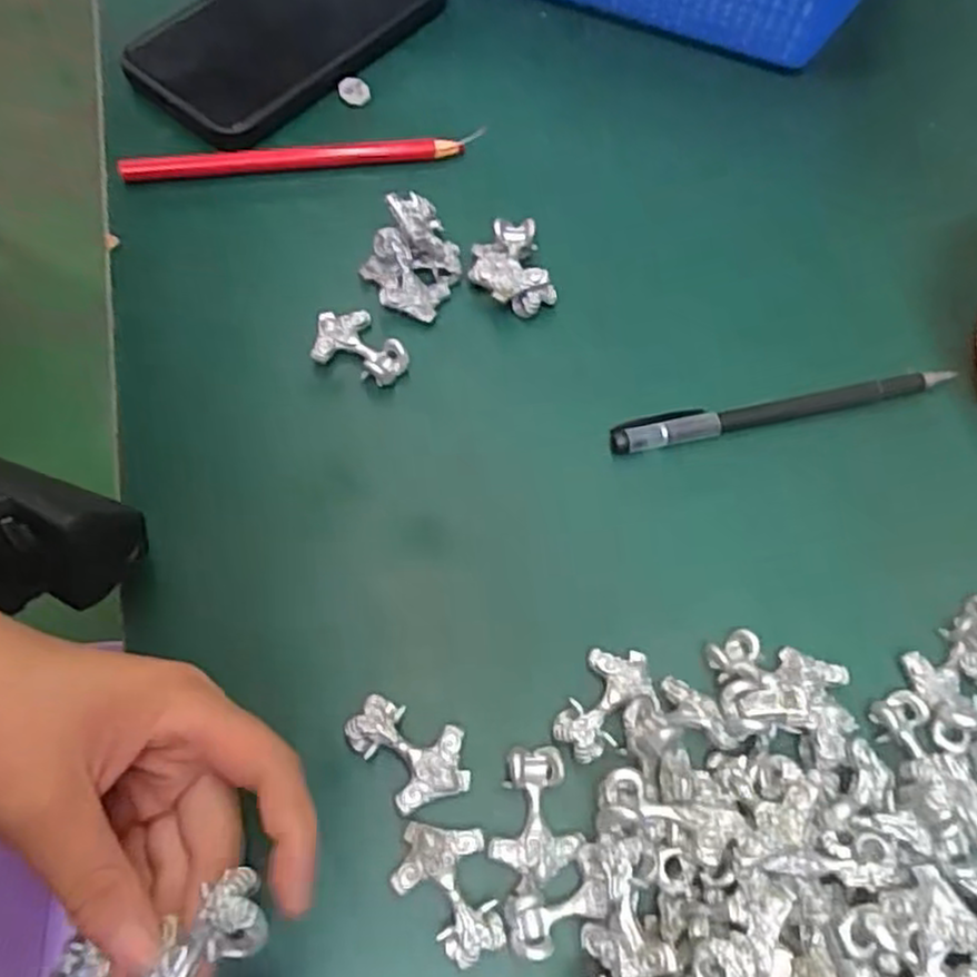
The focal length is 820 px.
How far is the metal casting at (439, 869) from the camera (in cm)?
25.5
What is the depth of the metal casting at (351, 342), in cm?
33.6
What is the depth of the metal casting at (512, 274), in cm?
35.2
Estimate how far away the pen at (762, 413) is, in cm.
34.1
